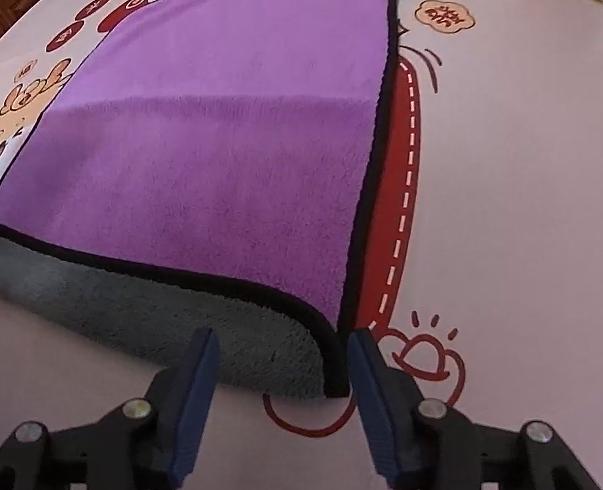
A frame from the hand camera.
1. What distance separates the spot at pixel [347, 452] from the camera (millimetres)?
About 134 millimeters
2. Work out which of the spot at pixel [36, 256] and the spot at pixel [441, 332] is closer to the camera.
The spot at pixel [441, 332]
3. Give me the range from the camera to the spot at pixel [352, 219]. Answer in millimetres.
About 175 millimeters
